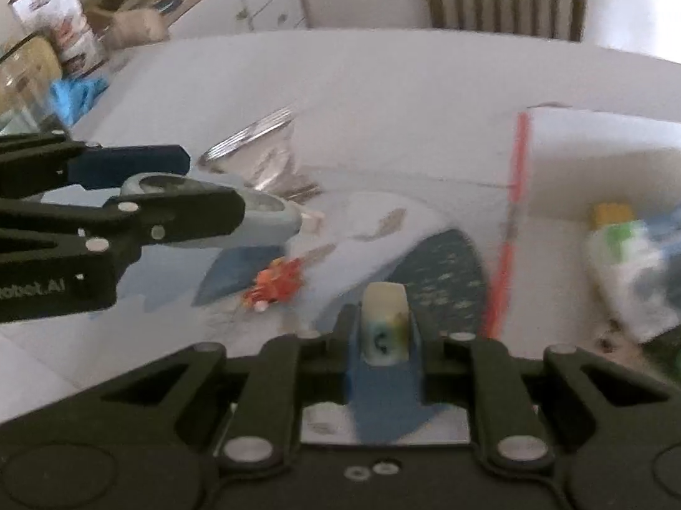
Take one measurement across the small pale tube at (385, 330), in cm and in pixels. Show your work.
Actual size ~ 2.4 cm
Edge pixels: (385, 282), (385, 366)
Apparent size = 366 - 282 = 84 px
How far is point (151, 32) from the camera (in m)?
0.798
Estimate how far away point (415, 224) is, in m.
0.394
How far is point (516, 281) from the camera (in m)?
0.350
